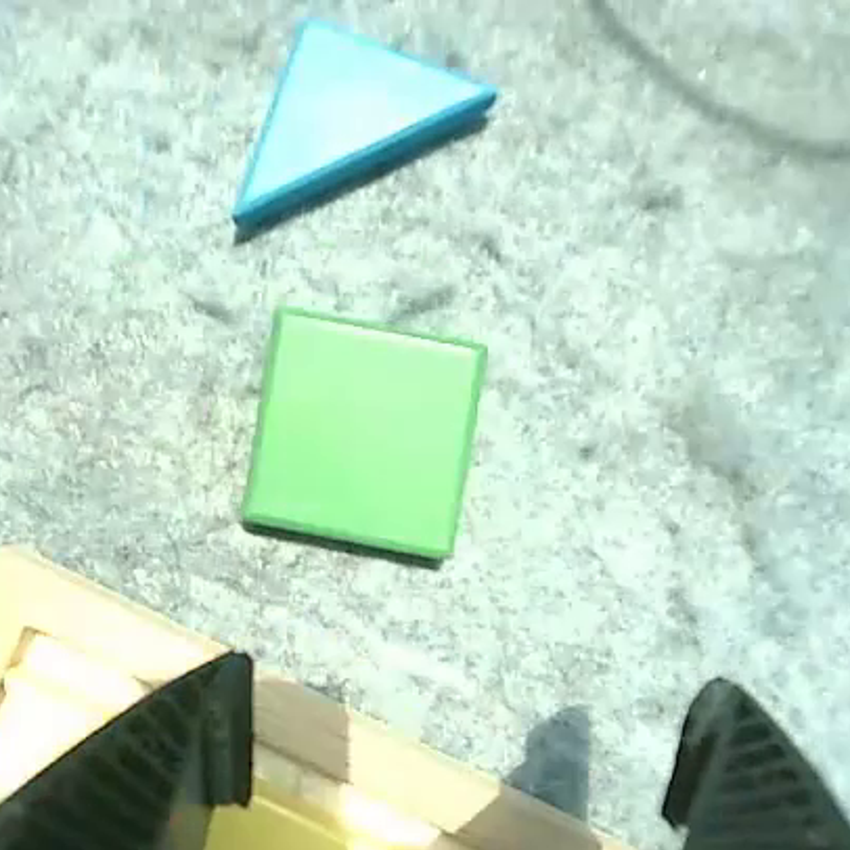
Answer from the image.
Could a parallel gripper set to 0.06 m close around the green square?
1. No 2. Yes
=> 2
distance from camera to the square wooden tray at (42, 633)?
1. 0.08 m 2. 0.04 m 3. 0.32 m 4. 0.16 m
=> 4
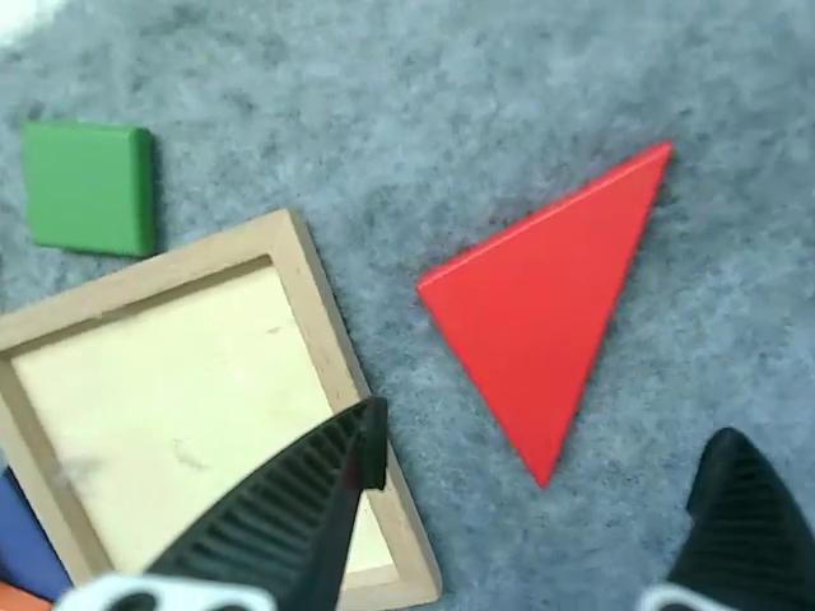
distance from camera to the green square?
1. 0.16 m 2. 0.08 m 3. 0.11 m
=> 1
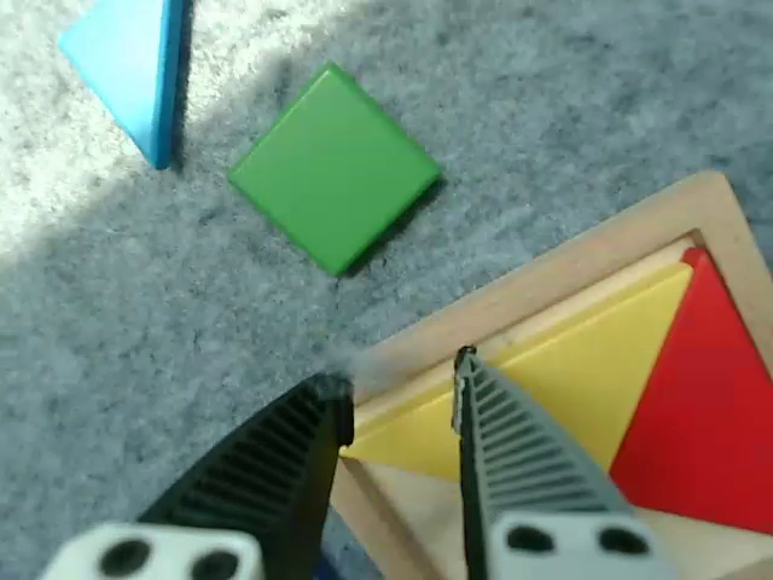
distance from camera to the yellow triangle at (586, 367)?
1. 0.13 m 2. 0.07 m 3. 0.25 m
=> 1
